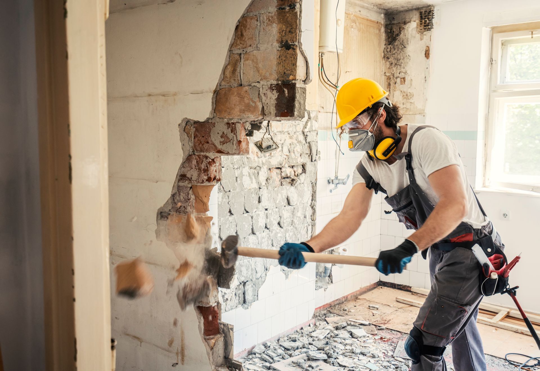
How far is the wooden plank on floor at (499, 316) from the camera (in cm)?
407.8
